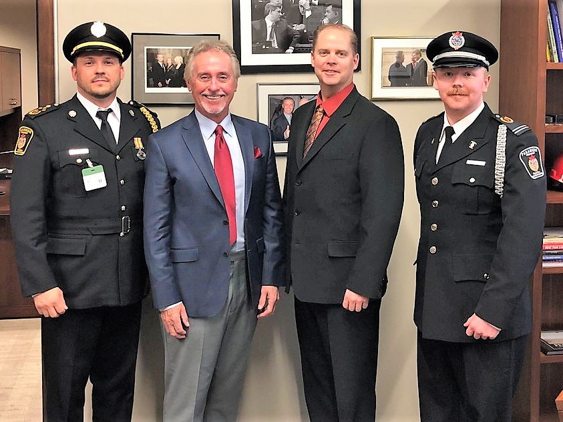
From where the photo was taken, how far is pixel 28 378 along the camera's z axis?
3.63 metres

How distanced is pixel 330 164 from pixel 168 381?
2.97 ft

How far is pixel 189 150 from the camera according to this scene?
6.91 feet

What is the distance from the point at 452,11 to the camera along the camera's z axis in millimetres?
2665

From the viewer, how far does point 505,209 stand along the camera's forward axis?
72.5 inches

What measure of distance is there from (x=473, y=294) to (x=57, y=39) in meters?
1.79

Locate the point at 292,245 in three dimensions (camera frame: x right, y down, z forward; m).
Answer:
(0.04, 0.12, 2.19)

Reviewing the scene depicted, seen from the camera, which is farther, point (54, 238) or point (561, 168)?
point (561, 168)

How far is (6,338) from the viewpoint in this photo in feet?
14.5

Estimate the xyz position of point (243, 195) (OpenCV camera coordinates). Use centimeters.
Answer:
(-13, -5, 217)

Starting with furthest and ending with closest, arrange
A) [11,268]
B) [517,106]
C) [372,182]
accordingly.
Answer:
[11,268]
[517,106]
[372,182]

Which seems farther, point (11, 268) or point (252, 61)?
point (11, 268)

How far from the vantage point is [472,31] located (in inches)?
105

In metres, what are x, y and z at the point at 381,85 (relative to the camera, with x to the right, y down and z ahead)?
(0.40, -0.51, 2.64)

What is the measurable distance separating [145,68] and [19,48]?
13.9 feet

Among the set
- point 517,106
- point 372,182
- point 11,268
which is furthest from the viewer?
point 11,268

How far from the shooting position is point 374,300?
216 cm

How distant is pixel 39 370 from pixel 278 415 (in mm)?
1728

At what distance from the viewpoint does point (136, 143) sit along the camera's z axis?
2.22 metres

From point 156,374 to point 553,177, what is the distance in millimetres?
1783

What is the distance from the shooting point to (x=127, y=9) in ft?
8.32

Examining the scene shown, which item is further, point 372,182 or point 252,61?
point 252,61

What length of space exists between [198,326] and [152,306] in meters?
0.57
